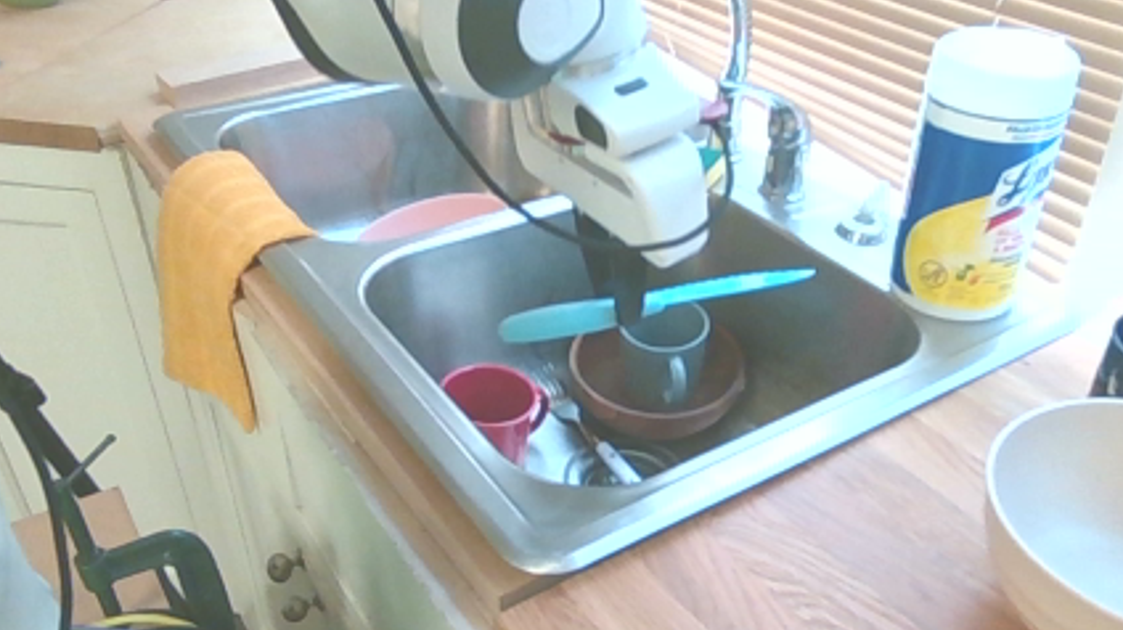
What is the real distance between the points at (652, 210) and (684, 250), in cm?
3.9
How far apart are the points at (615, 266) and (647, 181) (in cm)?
11.9
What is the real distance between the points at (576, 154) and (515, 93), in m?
0.145
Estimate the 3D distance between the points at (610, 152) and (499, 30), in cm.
11.5
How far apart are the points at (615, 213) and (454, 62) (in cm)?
17.4
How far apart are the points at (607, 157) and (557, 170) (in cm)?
10.6
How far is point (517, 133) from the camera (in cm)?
76.9
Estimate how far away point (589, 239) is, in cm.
75.5
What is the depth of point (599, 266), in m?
0.767
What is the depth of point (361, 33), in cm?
56.7
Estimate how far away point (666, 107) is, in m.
0.617
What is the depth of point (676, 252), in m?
0.651
